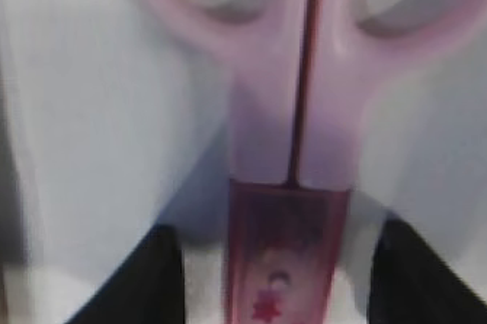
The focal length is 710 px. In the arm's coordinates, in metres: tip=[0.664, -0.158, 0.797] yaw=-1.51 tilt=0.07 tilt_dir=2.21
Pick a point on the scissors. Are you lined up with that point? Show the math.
Scissors: at (292, 208)
Going straight down, the gripper lands at: (272, 244)
Error right in the image ≈ 0.004 m
Error up in the image ≈ 0.014 m
Image right, in the arm's axes = (cos(yaw), sin(yaw)) = (cos(-1.51), sin(-1.51)) = (0.061, -0.998)
Image up, in the arm's axes = (-sin(yaw), cos(yaw)) = (0.998, 0.061)
Move = error right · image right + error up · image up = 0.004 · (0.061, -0.998) + 0.014 · (0.998, 0.061) = (0.014, -0.003) m
New position = tip + move = (0.664, -0.158) + (0.014, -0.003) = (0.678, -0.161) m
Distance to move = √(0.014² + (-0.003)²) = 0.014 m
Lined up (within 0.02 m)? 0.014 < 0.02, so yes
